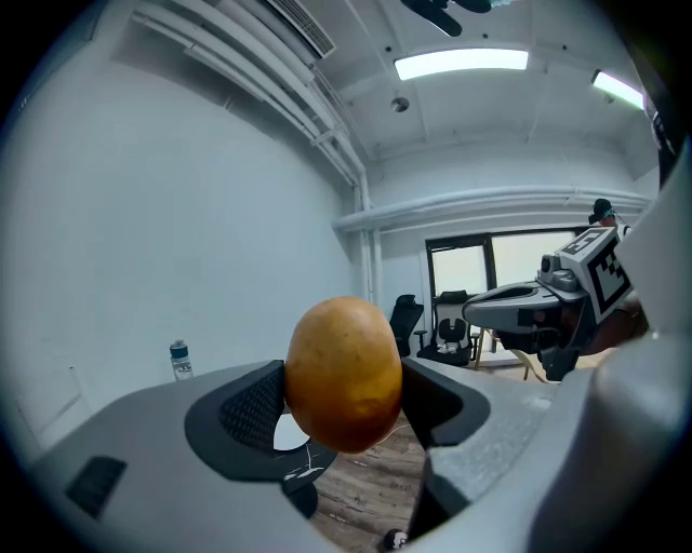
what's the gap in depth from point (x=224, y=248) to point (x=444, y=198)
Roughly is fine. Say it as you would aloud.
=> sixty centimetres
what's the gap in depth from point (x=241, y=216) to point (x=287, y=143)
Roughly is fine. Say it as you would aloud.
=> thirty-nine centimetres
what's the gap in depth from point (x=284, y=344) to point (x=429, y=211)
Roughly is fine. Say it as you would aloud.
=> thirty-nine centimetres
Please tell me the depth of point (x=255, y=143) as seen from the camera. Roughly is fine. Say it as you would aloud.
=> one hundred nine centimetres
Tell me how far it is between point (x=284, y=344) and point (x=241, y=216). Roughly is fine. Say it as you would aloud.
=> one hundred six centimetres
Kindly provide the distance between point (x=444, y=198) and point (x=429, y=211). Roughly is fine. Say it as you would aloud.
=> twenty-two centimetres
